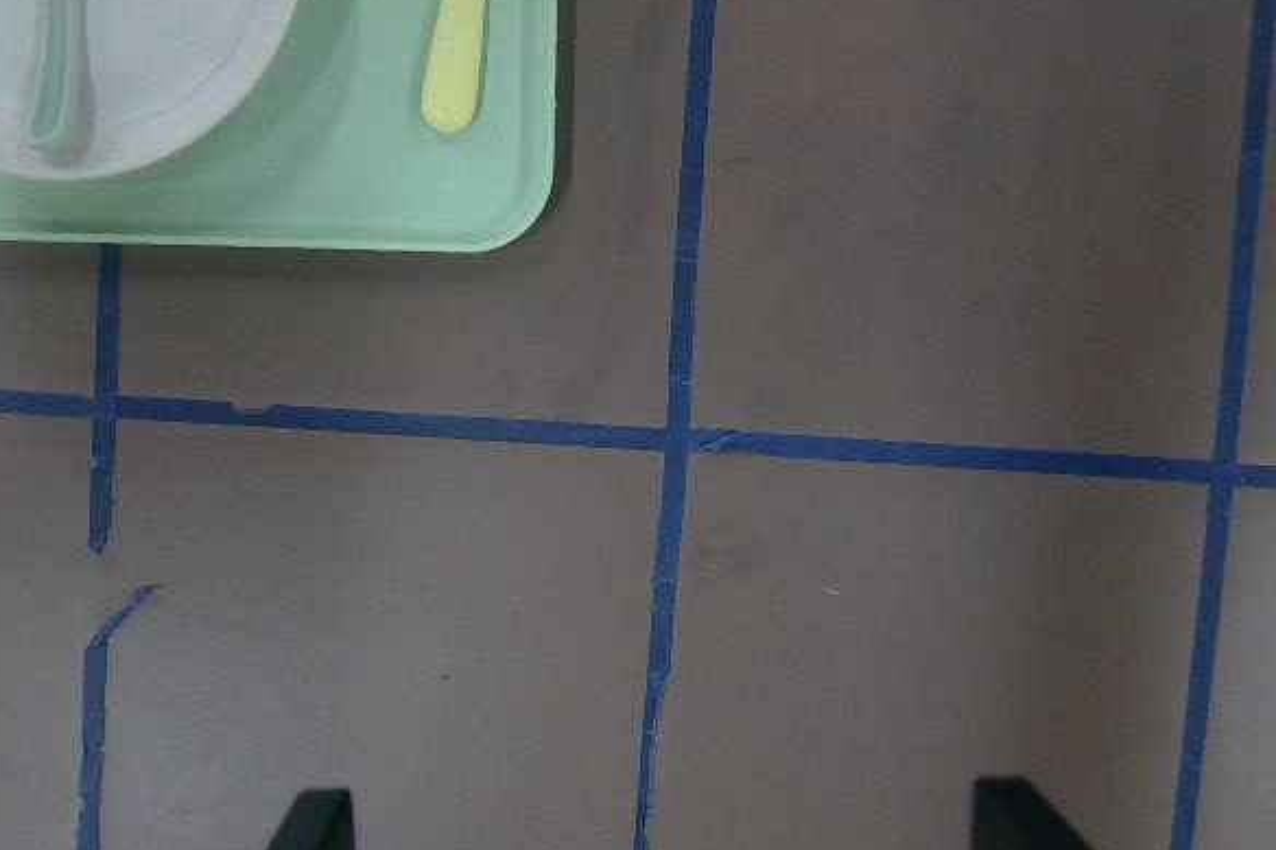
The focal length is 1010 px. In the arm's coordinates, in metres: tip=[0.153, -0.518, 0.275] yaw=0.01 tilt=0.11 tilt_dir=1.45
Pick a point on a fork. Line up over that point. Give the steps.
Fork: at (457, 27)
Where the gripper would land: (607, 578)
Offset right in the image ≈ -0.057 m
Offset up in the image ≈ 0.231 m
Image right, in the arm's axes = (cos(yaw), sin(yaw)) = (cos(0.01), sin(0.01)) = (1.000, 0.010)
Image up, in the arm's axes = (-sin(yaw), cos(yaw)) = (-0.010, 1.000)
Move = offset right × image right + offset up × image up = -0.057 × (1.000, 0.010) + 0.231 × (-0.010, 1.000) = (-0.059, 0.230) m
Target = tip + move = (0.153, -0.518) + (-0.059, 0.230) = (0.094, -0.288) m
Distance to move = √((-0.059)² + 0.230²) = 0.237 m
Lined up to begin with (within 0.02 m)? 0.237 ≥ 0.02, so no
